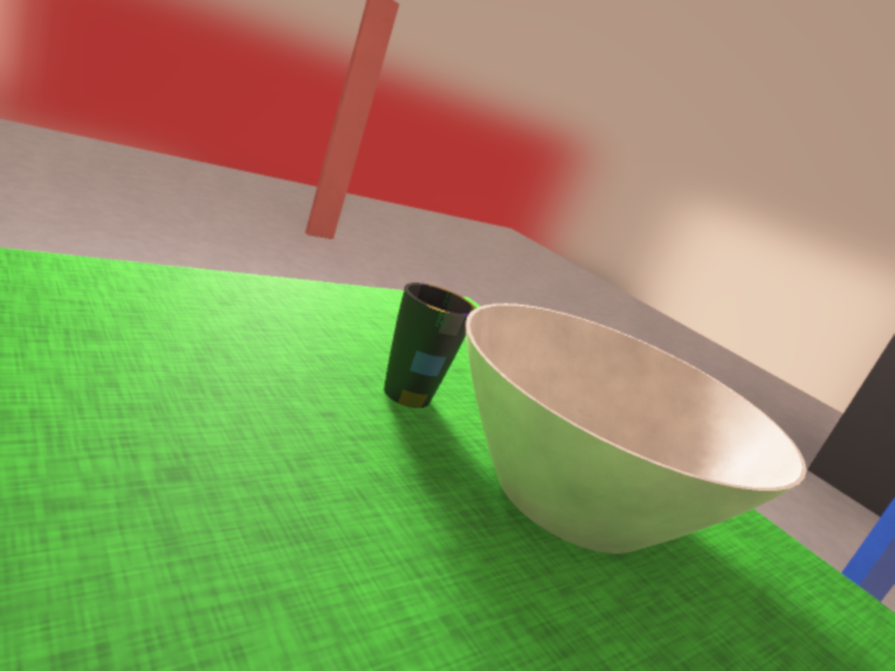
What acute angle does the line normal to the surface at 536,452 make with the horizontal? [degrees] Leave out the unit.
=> 30
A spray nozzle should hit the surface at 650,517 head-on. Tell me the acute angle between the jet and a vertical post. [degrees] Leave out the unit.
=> 59
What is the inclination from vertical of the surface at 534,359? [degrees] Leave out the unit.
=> 30
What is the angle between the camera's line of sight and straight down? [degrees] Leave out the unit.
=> 70
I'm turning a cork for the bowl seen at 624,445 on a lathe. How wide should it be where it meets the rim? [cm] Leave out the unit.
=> 23.5
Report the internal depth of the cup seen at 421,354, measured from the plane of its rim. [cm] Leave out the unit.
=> 8.4
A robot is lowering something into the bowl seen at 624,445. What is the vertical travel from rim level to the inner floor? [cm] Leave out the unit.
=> 9.4
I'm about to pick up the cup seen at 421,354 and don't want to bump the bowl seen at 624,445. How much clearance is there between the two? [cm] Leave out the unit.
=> 1.0
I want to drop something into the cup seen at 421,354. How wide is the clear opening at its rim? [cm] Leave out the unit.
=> 5.5
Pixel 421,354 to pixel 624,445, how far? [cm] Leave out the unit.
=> 18.8
